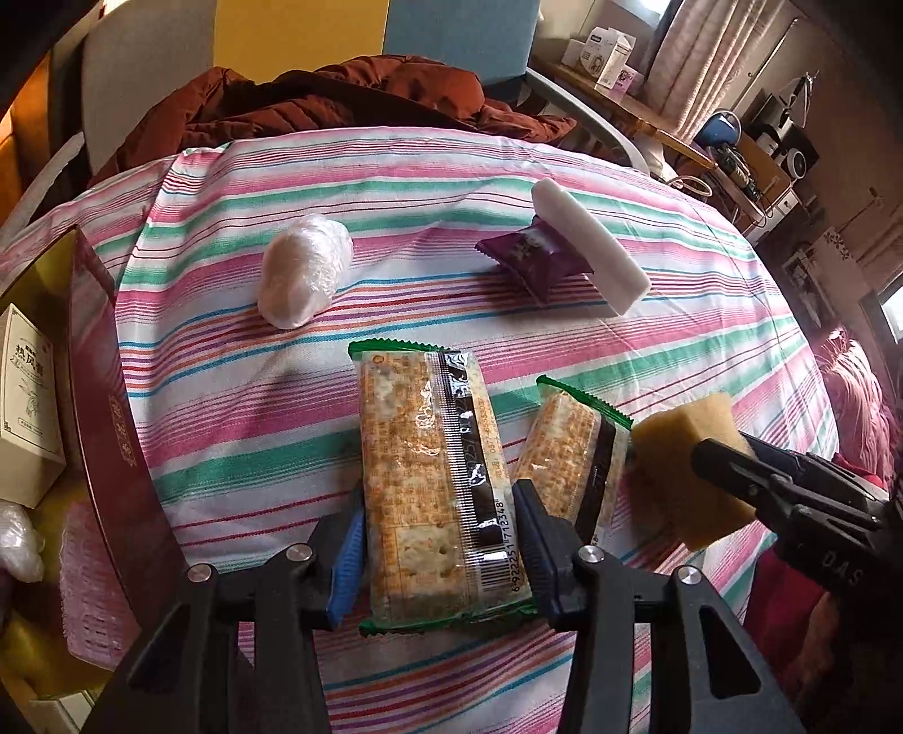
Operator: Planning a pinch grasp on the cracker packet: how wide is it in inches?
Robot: 1.8
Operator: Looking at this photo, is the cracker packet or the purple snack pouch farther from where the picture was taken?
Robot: purple snack pouch
